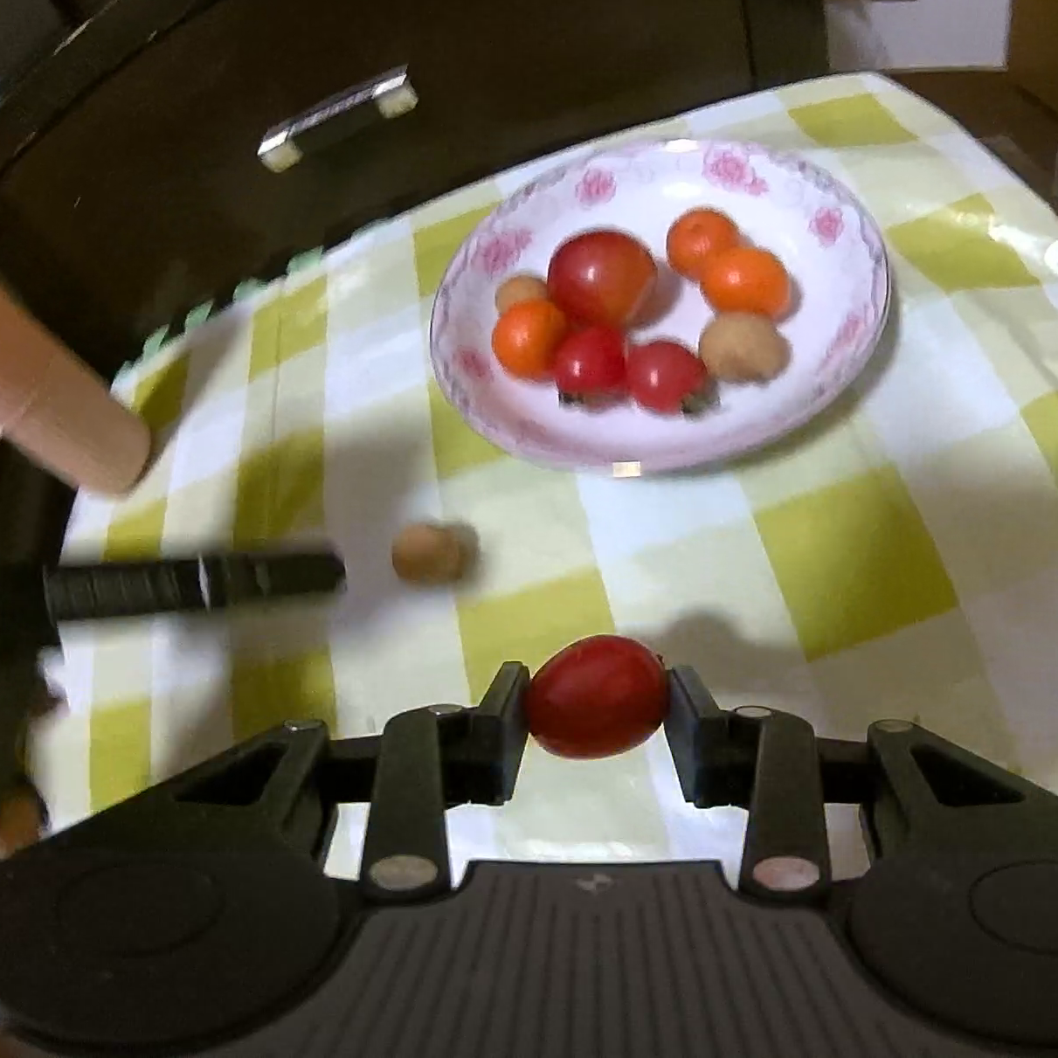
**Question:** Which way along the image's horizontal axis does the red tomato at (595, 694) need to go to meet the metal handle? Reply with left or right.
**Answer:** left

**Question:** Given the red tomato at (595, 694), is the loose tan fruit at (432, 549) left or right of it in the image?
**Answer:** left

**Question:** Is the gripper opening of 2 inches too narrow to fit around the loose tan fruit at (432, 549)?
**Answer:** no

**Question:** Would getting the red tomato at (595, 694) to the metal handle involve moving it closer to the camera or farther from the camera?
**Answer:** farther

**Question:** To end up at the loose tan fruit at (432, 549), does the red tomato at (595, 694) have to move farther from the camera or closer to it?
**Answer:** farther

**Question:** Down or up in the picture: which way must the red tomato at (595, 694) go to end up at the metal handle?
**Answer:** up

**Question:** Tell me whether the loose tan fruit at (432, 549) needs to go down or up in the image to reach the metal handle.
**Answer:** up

